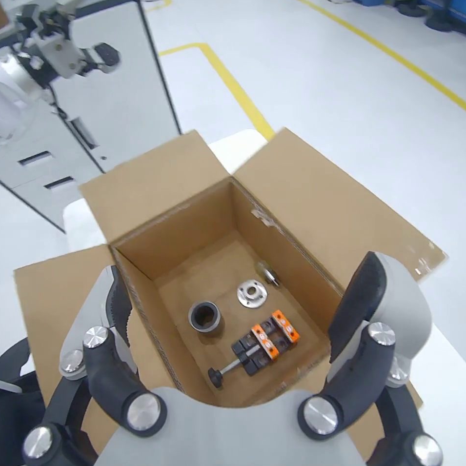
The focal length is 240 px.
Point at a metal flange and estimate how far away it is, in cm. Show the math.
Position in the image: (251, 293)
Edges: (245, 281), (258, 307)
Size in pixels = sqrt((258 - 245)^2 + (307 - 281)^2) = 29 px
Physical size: about 5.3 cm
Depth = focal length * physical size / size in pixels = 240 * 5.3 / 29 = 43.9 cm
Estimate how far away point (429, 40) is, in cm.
211.0
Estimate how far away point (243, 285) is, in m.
0.47
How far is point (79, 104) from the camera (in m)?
0.74
